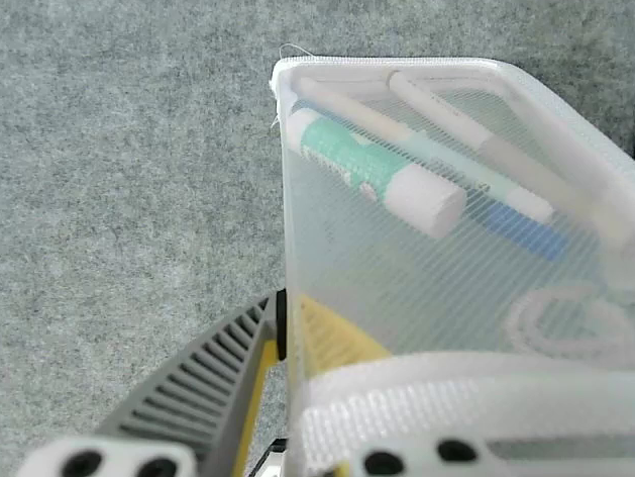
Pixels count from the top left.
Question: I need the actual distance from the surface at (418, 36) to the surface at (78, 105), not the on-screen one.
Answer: Roughly 182 millimeters.

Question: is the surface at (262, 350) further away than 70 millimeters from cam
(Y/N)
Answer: Y

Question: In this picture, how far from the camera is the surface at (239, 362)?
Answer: Looks like 100 millimeters.

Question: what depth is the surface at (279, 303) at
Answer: About 125 millimeters from the camera.

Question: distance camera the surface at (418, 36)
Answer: Roughly 238 millimeters.

